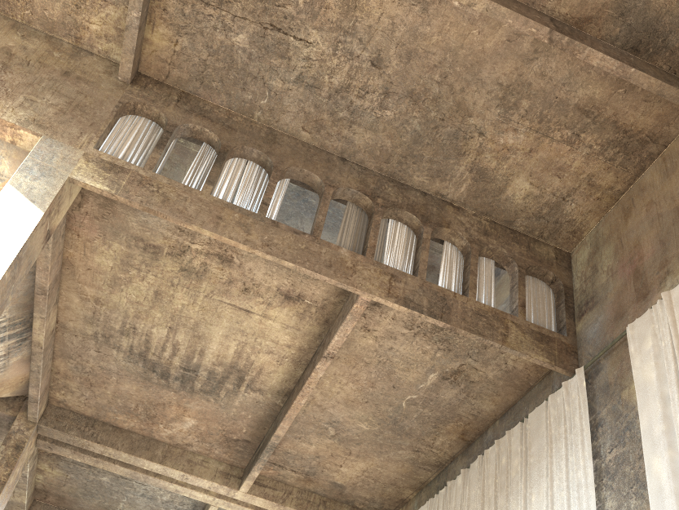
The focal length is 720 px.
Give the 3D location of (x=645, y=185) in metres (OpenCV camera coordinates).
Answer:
(4.75, -1.06, 11.39)

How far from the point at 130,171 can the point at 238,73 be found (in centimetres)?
250

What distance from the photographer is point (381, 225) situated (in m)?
12.1

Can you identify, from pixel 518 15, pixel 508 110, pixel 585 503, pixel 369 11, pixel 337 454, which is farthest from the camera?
pixel 337 454

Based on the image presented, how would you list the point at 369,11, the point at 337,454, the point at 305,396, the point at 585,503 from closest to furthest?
the point at 585,503, the point at 369,11, the point at 305,396, the point at 337,454

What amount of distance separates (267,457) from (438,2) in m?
8.92

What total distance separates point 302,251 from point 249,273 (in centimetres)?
131

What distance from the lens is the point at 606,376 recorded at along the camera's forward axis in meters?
10.2

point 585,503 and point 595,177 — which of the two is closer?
point 585,503

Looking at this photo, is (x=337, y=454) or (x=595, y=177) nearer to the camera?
(x=595, y=177)

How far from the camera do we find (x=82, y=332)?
13192mm

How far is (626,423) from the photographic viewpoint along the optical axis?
9.30 meters

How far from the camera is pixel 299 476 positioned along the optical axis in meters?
15.6

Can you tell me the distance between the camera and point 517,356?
10844mm

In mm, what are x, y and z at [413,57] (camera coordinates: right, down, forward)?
(1086, -2876, 10928)

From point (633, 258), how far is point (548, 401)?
2514mm

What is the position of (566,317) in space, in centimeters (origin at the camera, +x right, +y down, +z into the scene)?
(371, 102, 1172)

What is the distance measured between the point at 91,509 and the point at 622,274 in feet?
49.0

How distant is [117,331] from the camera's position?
13.0 m

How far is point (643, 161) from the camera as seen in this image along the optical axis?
1148 centimetres

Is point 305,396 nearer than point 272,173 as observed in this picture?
No

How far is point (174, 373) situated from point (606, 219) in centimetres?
828

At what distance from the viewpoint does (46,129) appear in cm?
1025
